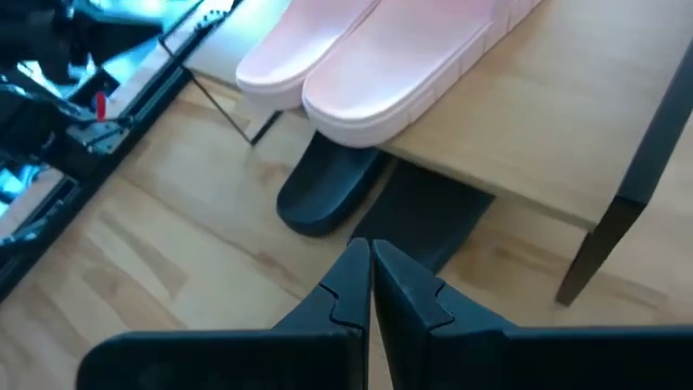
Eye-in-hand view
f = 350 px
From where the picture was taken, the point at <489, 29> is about 23 cm away.
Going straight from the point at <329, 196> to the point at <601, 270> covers 25 cm.
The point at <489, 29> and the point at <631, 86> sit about 9 cm from each other.
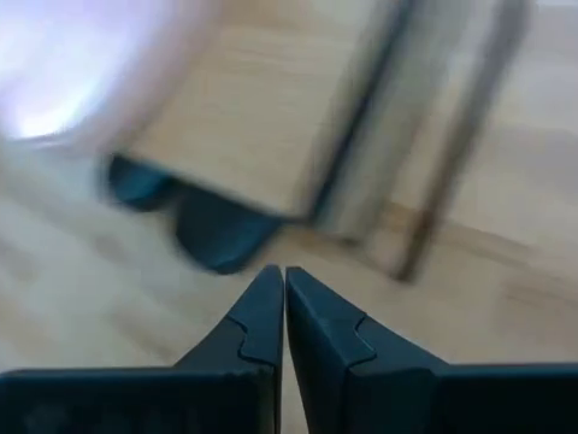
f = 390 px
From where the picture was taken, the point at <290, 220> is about 31 cm away.
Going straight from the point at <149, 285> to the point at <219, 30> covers 25 cm.
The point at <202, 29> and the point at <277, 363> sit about 40 cm from each other.
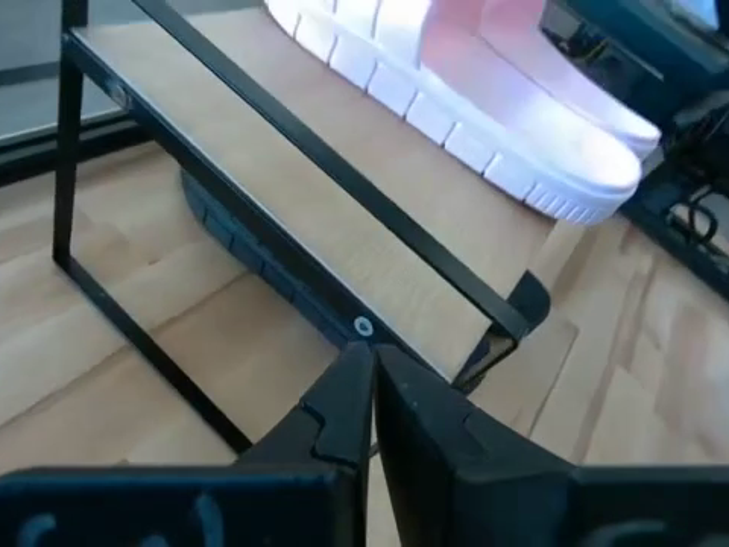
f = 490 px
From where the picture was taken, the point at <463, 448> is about 6 cm away.
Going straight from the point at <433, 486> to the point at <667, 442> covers 46 cm.
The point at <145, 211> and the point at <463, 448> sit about 34 cm from each other.
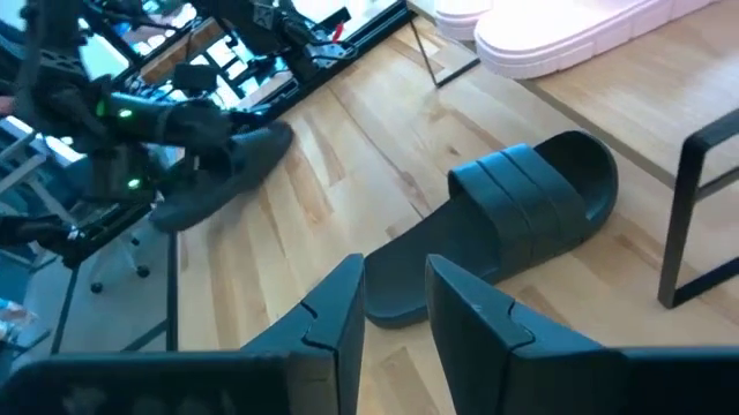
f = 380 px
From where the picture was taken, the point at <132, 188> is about 47 cm away.
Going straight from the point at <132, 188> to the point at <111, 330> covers 208 cm.
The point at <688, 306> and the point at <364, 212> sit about 33 cm from each other.
